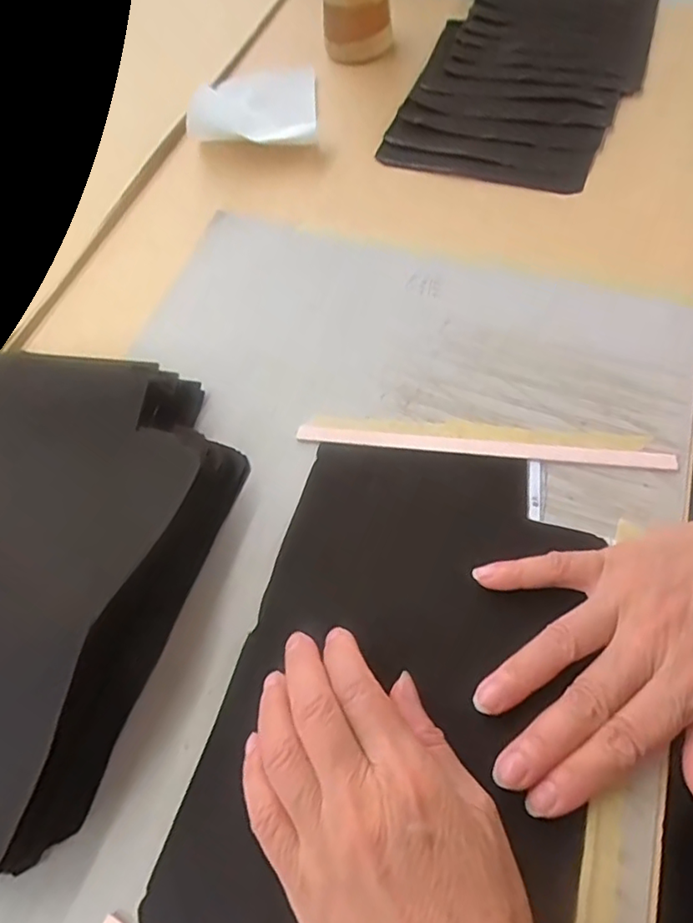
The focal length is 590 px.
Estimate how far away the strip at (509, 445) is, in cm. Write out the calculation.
Edges: (297, 431), (677, 462)
Physical span ≈ 22.6 cm
Apparent span = √((677 - 297)² + (462 - 431)²) = 381 px
Distance from the camera = focal length · physical span / apparent span = 590 · 22.6 / 381 = 35.0 cm
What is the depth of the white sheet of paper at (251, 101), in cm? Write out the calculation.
Edges: (188, 107), (317, 107)
Physical span ≈ 11.4 cm
Apparent span = 317 - 188 = 129 px
Distance from the camera = focal length · physical span / apparent span = 590 · 11.4 / 129 = 52.1 cm
